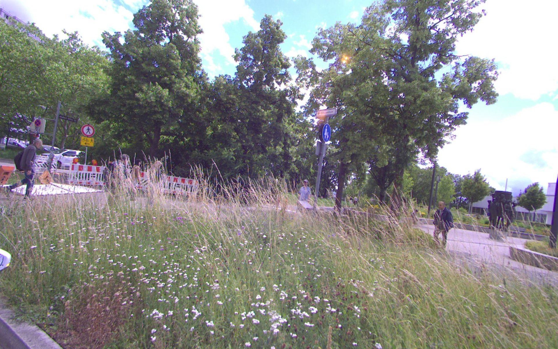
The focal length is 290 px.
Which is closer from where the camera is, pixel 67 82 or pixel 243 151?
pixel 243 151

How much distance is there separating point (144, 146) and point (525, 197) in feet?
127

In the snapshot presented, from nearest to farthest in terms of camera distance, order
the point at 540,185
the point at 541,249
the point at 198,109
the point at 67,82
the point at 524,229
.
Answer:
the point at 541,249
the point at 198,109
the point at 524,229
the point at 67,82
the point at 540,185

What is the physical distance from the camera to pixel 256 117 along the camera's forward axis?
18.1 m

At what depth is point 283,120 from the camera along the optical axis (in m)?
19.6

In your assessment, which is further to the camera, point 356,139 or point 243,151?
point 243,151

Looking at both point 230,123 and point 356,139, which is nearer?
point 356,139

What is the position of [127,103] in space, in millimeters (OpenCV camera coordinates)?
(-8285, -4107, 15547)

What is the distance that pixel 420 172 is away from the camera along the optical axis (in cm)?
7257

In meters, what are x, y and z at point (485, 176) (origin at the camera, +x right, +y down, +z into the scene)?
(22.35, -0.66, 31.25)

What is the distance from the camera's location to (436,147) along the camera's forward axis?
1272cm

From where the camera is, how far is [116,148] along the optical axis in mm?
19460

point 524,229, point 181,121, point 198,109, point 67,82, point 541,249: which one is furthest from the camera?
point 67,82

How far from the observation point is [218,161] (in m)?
16.2

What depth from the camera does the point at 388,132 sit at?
1246 centimetres

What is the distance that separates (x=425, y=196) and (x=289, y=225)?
79.8 m

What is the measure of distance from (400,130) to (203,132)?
11.3m

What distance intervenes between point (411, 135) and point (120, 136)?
61.7 ft

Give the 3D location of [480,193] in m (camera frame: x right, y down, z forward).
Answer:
(21.61, 1.15, 30.96)

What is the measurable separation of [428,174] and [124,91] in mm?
71205

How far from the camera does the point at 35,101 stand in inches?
1085

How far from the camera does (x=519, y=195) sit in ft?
106

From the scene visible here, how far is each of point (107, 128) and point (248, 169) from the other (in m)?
10.5
